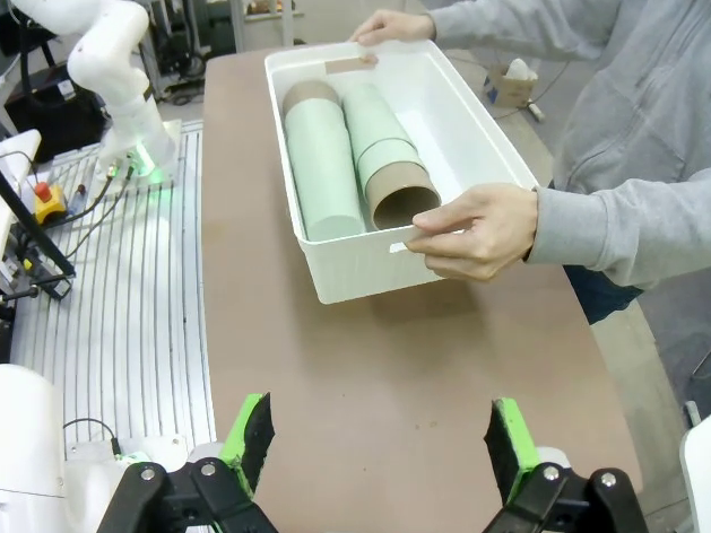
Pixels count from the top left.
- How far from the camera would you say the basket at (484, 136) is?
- It's about 49.0 cm away.
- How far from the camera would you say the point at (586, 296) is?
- It's about 74.4 cm away.
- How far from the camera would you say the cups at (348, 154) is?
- It's about 51.5 cm away.
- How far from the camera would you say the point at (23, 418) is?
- It's about 24.7 cm away.
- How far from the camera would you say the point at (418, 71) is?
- It's about 61.7 cm away.
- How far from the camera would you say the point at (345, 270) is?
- It's about 42.6 cm away.
